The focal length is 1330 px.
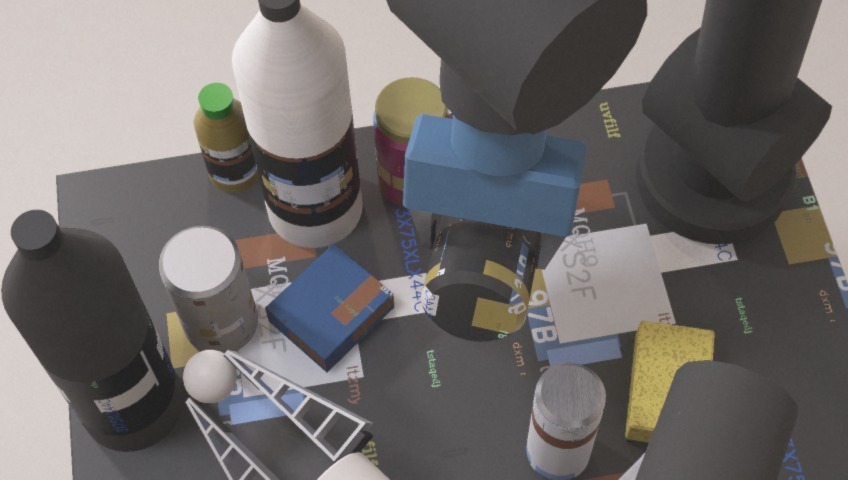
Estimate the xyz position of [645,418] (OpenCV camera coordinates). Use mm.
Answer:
(181, 146, 1092)

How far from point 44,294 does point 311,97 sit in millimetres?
250

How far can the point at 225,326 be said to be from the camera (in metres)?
1.11

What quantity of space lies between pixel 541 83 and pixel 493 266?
0.20 metres

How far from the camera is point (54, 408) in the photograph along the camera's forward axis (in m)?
2.01

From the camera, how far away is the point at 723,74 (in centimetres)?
102.9

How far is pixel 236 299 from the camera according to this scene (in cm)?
109.3

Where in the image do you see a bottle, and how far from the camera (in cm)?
(224,139), 116.6 cm

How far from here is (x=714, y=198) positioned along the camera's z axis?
1.19 m

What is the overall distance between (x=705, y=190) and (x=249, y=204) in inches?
16.35

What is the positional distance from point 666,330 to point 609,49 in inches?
15.78

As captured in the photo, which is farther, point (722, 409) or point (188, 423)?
point (188, 423)

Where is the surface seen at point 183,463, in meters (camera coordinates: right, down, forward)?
(-0.202, 0.188, 1.118)

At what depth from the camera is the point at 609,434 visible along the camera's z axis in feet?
3.69

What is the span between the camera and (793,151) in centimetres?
112.9

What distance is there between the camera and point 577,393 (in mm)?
1000

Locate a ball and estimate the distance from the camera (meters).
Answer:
(209, 376), 0.978 meters

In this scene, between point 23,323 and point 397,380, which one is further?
point 397,380

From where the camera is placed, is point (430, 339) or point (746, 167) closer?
point (746, 167)
